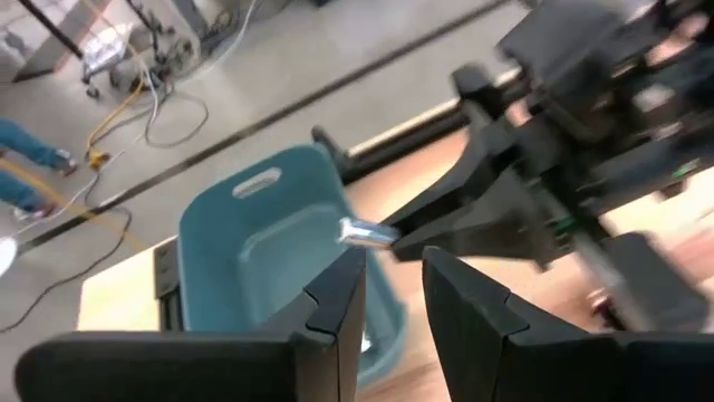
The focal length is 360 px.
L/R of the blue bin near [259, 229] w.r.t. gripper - Left.
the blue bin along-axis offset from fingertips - 25.0 cm.
